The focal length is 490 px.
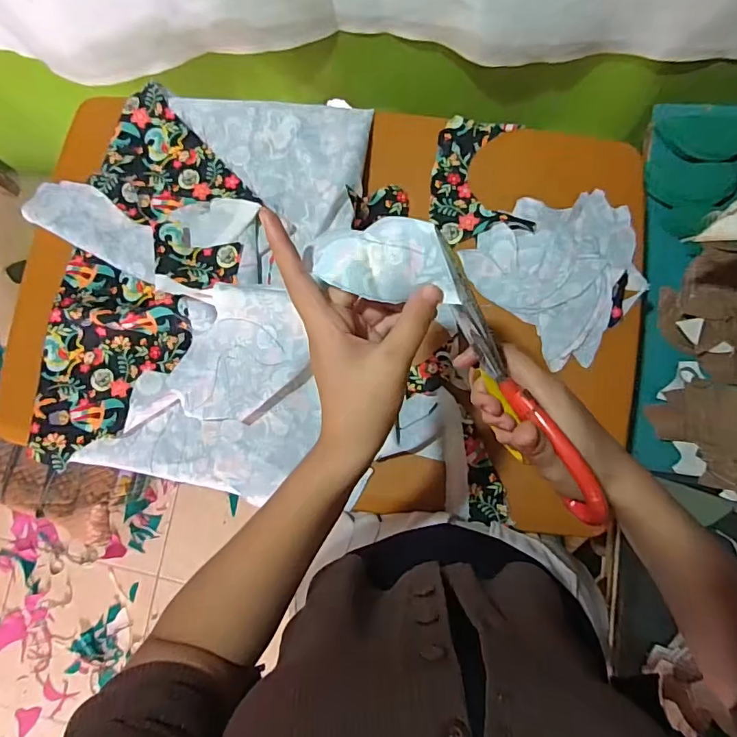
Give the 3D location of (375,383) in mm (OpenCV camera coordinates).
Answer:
(4, 8, 279)

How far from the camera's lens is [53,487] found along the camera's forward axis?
3.373ft

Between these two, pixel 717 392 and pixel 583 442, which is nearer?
pixel 583 442

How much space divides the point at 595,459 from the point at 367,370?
152mm

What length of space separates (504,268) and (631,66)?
15.77 inches

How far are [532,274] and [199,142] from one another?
1.488 ft

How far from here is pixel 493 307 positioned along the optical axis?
56.9 cm

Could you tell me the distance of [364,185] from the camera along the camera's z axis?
0.606m

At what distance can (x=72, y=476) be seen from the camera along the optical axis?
3.397 ft

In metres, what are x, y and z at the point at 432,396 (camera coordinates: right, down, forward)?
(0.073, 0.032, 0.558)

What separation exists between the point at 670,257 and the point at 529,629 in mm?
564

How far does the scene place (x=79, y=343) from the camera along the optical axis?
603 mm

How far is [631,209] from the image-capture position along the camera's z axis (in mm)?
580

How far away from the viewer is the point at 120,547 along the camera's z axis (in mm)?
1253

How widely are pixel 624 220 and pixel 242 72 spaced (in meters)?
0.704

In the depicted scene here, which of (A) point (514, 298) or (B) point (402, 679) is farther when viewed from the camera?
(A) point (514, 298)

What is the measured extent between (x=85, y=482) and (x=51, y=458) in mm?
531

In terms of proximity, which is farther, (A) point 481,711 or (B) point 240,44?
(B) point 240,44

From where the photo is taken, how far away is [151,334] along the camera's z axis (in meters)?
0.595

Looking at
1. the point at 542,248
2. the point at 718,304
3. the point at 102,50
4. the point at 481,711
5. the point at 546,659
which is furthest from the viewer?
the point at 102,50

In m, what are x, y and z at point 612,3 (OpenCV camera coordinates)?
(0.299, -0.447, 0.602)

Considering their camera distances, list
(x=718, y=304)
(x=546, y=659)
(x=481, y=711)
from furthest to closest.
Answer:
(x=718, y=304) > (x=546, y=659) > (x=481, y=711)

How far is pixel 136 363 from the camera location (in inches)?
23.49
